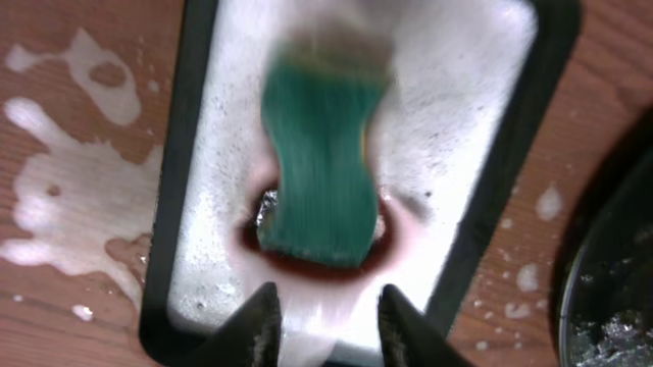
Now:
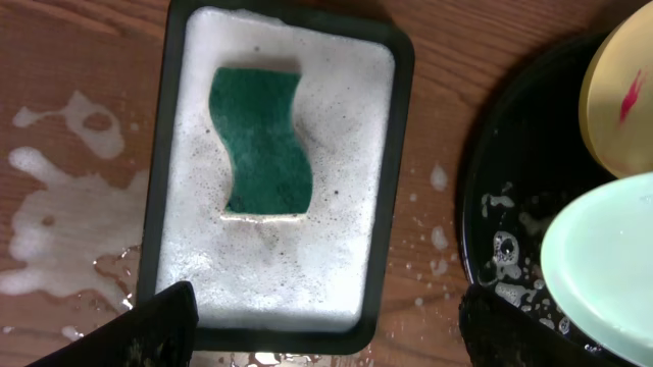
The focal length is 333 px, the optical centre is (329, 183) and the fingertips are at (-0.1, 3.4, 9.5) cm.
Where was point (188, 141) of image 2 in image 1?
[220, 117]
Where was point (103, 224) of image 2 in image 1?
[115, 203]
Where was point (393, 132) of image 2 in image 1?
[509, 142]
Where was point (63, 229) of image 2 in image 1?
[71, 203]
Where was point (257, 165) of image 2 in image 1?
[309, 185]
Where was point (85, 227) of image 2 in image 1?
[95, 204]
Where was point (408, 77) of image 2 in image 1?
[557, 63]
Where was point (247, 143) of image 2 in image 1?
[302, 154]
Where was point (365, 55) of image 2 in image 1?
[495, 20]
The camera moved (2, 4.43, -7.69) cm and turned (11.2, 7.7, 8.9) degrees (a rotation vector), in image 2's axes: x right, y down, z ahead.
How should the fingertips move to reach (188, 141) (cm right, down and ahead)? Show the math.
Match in image 1: (220, 117)
Lens distortion: small
Without the rotation = (220, 117) rotated by (-11.2, -7.7, -8.9) degrees = (166, 203)
Disparity in y = 203 - 141 = 62 px
Pixels from centre = 203 - 183 = 20 px
Depth = (focal length · move down - pixels from centre · move ahead) / disparity = (333 · 4.43 - 20 · (-7.69)) / 62 = (1475.19 - (-153.8)) / 62 = 1628.99 / 62 = 26.3 cm
Right of the camera ≈ -11.3 cm
Down from the camera ≈ -3.4 cm
From the fingertips = (right, down, depth) - fingertips = (-11.3, -3.4, 26.3) - (-0.1, 3.4, 9.5) = (-11.2, -6.8, 16.8) cm
Would the fingertips close on that exact spot? no
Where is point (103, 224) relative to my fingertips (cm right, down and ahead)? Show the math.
Match in image 1: (115, 203)
Lens distortion: small
Without the rotation = (115, 203) rotated by (-11.2, -7.7, -8.9) degrees = (46, 318)
Disparity in y = 318 - 224 = 94 px
Pixels from centre = 318 - 183 = 135 px
Depth = (focal length · move down - pixels from centre · move ahead) / disparity = (333 · 4.43 - 135 · (-7.69)) / 94 = (1475.19 - (-1038.15)) / 94 = 2513.34 / 94 = 26.7 cm
Right of the camera ≈ -18.3 cm
Down from the camera ≈ 3.3 cm
From the fingertips = (right, down, depth) - fingertips = (-18.3, 3.3, 26.7) - (-0.1, 3.4, 9.5) = (-18.2, -0.1, 17.2) cm
Would the fingertips close on that exact spot? no
